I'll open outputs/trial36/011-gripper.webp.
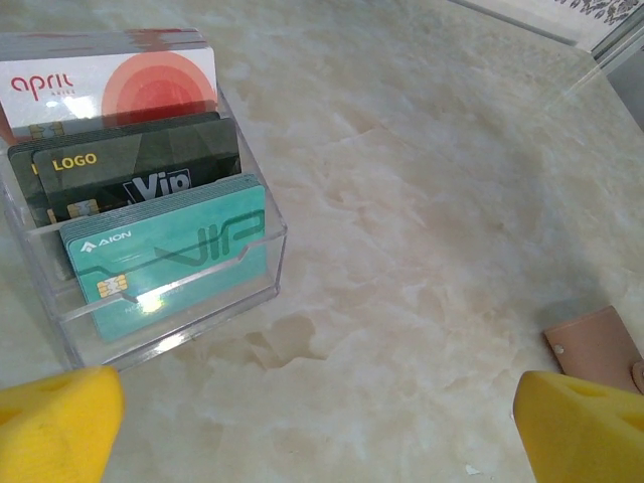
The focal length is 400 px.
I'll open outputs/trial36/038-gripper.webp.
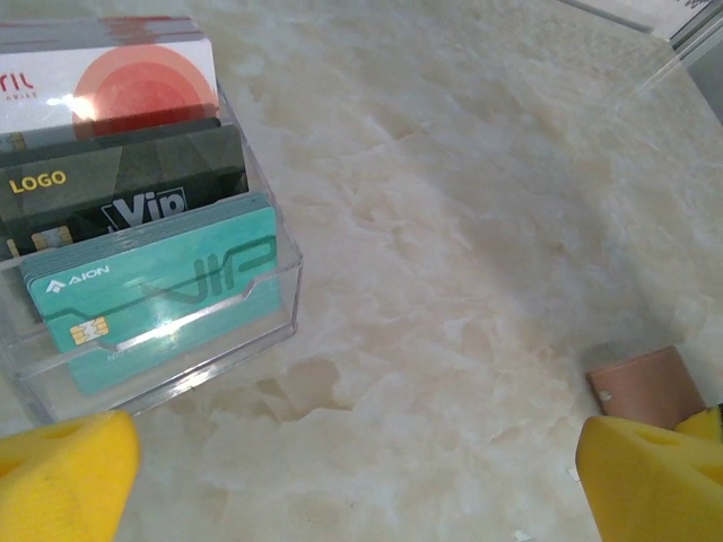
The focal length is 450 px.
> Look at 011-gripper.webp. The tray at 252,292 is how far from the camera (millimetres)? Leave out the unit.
214
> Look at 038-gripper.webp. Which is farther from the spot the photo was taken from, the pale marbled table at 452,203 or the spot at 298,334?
pale marbled table at 452,203
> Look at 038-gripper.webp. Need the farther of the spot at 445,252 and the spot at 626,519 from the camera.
spot at 445,252
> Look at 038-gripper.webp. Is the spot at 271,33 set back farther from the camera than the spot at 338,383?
yes
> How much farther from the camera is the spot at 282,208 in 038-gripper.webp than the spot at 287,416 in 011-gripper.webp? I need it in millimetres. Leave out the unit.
46
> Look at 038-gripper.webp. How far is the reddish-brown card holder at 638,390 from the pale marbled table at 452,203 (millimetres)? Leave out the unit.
162
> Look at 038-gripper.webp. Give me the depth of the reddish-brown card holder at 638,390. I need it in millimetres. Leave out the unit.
268
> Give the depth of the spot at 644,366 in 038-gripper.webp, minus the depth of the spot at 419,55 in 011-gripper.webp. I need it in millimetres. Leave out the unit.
-140
